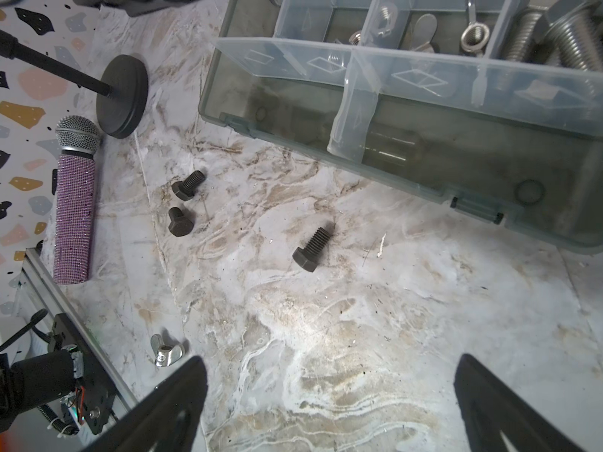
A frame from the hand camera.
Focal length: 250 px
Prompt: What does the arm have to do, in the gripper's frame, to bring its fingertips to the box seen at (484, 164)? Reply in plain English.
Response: It's 10.3 centimeters right, 4.5 centimeters up and 11.0 centimeters forward.

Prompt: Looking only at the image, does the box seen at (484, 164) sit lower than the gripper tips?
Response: No.

